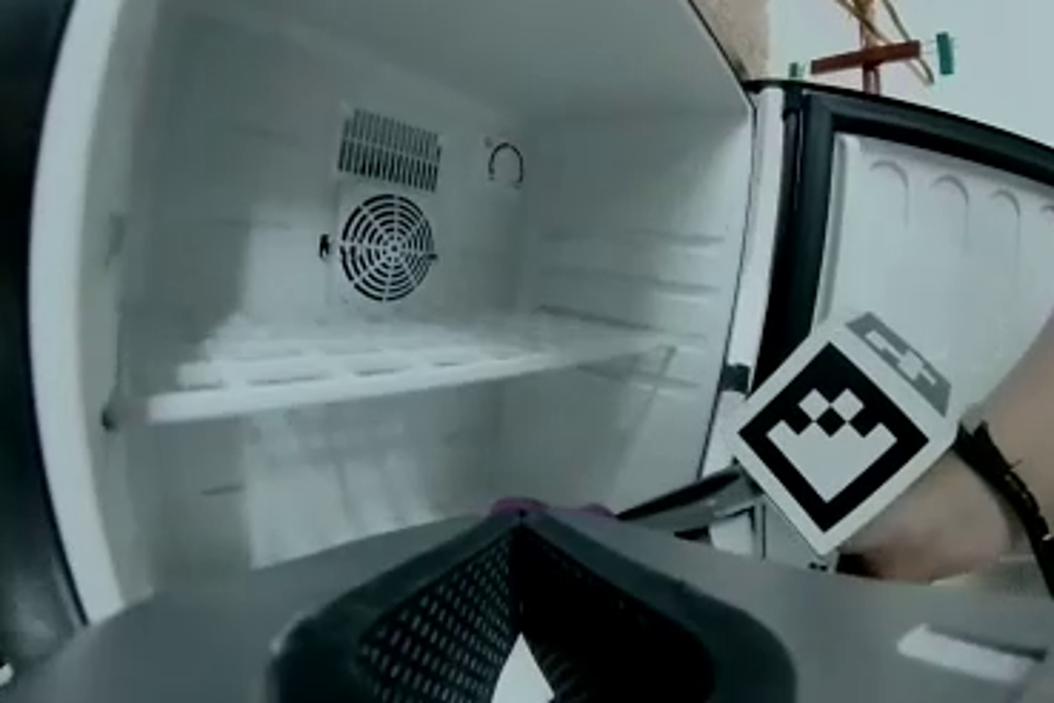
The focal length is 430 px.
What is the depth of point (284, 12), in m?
0.219
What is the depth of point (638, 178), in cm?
36.6
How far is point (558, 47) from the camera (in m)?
0.260
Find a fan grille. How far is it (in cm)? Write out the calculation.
Location: (384, 247)
Endpoints: (349, 284), (422, 211)
Apparent span = √((422 − 349)² + (284 − 211)²) = 103 px
Actual span ≈ 8.0 cm
Distance = focal length × actual span / apparent span = 430 × 8.0 / 103 = 33.4 cm
